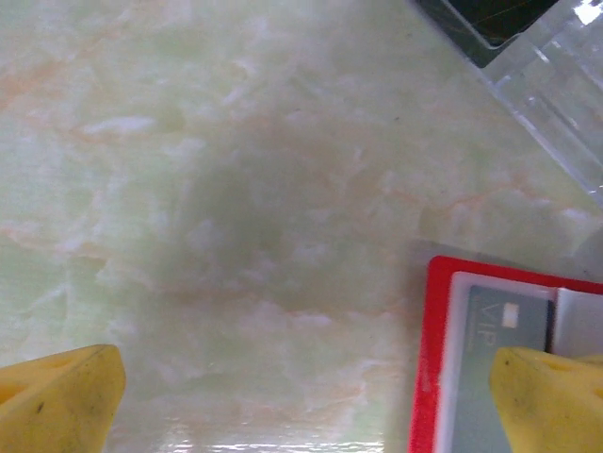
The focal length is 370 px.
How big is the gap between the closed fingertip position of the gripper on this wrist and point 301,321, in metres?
0.076

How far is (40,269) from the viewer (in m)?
0.156

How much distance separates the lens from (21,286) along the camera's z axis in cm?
15.4

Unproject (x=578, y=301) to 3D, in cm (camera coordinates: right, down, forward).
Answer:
(14.3, 3.9, 18.9)

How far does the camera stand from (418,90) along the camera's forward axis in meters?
0.193

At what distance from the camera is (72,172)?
16.3cm

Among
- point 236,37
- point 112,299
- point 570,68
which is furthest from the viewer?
point 570,68

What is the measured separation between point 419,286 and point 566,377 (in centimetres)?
10.8

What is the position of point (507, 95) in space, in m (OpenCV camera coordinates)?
(0.112, -0.071, 0.200)

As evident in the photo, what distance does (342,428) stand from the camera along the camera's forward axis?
16.7 cm

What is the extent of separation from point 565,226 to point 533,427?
0.156 m

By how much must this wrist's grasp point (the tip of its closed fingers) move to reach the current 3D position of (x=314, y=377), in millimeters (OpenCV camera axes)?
(5, 39, 72)

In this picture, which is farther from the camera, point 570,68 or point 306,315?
point 570,68

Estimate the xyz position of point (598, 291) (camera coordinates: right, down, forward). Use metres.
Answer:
(0.157, 0.034, 0.193)

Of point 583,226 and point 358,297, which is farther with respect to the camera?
point 583,226

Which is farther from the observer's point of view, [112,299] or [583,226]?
[583,226]

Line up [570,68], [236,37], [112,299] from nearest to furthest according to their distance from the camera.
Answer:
[112,299]
[236,37]
[570,68]

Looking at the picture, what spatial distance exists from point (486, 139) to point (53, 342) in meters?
0.227

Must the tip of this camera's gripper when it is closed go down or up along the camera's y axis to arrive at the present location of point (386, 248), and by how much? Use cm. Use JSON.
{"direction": "up", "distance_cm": 1.9}

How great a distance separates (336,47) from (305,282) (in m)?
0.120

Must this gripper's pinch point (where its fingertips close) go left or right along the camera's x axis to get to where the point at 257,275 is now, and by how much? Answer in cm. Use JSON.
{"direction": "left", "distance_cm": 2.1}

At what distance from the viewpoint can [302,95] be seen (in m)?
0.183

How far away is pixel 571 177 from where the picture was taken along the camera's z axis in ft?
0.658

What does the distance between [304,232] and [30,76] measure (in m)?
0.142

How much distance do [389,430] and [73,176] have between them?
0.183 metres

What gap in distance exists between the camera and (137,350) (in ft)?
0.518

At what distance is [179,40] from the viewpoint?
0.177 metres
